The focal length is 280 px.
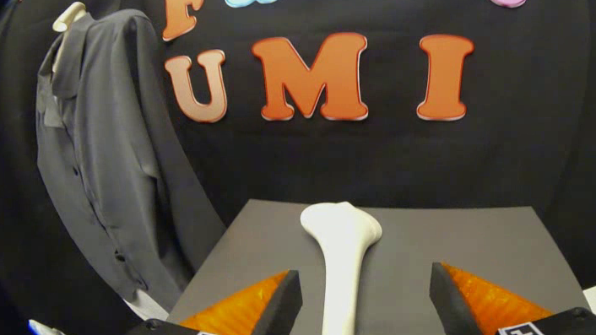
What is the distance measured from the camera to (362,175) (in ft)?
3.45

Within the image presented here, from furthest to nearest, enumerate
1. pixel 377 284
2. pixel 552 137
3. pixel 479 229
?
pixel 552 137, pixel 479 229, pixel 377 284

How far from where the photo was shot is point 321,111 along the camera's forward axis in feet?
3.15

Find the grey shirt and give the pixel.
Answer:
[98,160]

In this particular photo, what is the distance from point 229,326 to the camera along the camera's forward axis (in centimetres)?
9.4

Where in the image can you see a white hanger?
[68,16]

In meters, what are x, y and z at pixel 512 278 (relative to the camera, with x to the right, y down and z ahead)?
(0.291, 0.189, 0.276)

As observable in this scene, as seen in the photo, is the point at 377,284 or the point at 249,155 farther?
the point at 249,155

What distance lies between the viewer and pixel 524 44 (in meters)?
0.61

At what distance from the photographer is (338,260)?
34.4 centimetres

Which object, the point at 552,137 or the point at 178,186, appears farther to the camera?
the point at 552,137

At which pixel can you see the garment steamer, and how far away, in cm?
(340,286), 30.5 cm

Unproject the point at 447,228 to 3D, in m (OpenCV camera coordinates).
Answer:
(0.251, 0.124, 0.416)

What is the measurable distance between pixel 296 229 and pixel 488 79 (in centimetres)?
83.2

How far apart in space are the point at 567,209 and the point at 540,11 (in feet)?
3.07

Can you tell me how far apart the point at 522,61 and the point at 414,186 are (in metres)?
0.70

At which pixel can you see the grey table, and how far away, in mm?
(474,243), 366 mm

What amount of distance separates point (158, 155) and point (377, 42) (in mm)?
759

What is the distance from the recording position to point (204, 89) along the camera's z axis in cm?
105.6

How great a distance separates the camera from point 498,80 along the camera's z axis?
71.9cm

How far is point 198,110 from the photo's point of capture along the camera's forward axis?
1.12 m
